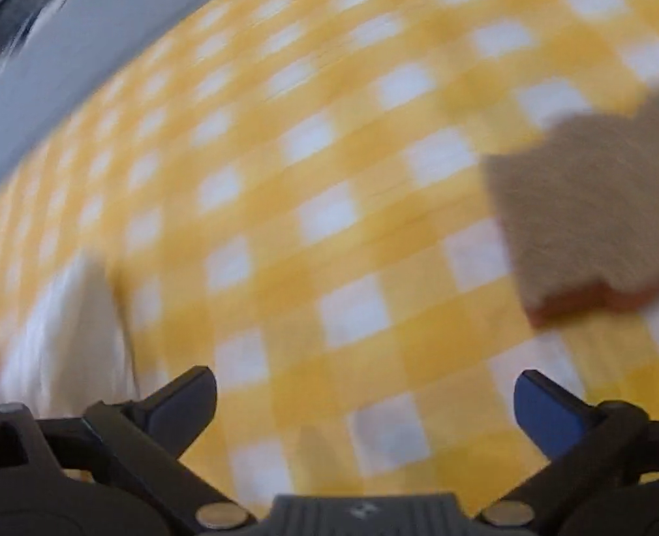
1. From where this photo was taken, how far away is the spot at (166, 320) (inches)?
10.0in
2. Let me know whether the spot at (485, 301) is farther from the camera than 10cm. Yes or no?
yes
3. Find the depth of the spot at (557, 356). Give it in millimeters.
155mm
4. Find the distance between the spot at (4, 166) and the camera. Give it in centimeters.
166.8cm
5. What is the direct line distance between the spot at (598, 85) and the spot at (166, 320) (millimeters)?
246mm
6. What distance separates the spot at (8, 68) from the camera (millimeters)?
1353mm
